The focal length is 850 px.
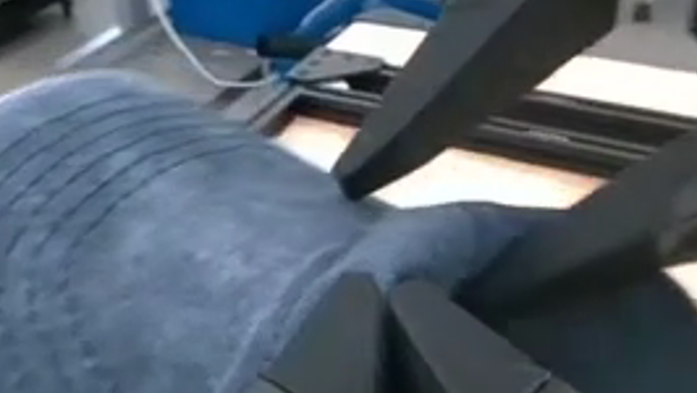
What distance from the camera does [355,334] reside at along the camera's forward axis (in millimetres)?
86

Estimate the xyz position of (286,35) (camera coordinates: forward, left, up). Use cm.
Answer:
(294.7, 21.9, 56.4)

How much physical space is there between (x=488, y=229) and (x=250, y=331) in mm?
42

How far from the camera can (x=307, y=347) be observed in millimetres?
82

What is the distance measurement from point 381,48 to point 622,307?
0.610m

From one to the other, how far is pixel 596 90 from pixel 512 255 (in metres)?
0.560

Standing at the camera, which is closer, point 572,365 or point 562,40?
point 572,365

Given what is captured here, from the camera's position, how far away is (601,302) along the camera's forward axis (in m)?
0.144

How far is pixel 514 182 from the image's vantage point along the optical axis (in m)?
0.573

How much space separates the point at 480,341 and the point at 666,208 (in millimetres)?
63

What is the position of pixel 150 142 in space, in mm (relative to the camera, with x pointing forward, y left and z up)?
(147, 35, 9)

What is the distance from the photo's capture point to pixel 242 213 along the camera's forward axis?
0.139 meters

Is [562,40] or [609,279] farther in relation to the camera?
[562,40]

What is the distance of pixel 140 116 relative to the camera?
0.491 ft

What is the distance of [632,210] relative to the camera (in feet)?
0.443

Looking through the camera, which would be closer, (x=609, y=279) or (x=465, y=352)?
(x=465, y=352)

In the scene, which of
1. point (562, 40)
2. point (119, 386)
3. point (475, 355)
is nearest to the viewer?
point (475, 355)

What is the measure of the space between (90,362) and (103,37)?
10.475 feet

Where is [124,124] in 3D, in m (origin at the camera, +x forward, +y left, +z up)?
(0.148, 0.040, 0.013)

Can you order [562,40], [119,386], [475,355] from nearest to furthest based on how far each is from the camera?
[475,355]
[119,386]
[562,40]

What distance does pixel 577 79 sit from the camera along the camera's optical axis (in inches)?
26.86

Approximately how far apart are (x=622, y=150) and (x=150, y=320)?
1.663 ft

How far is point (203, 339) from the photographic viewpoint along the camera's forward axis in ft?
0.403
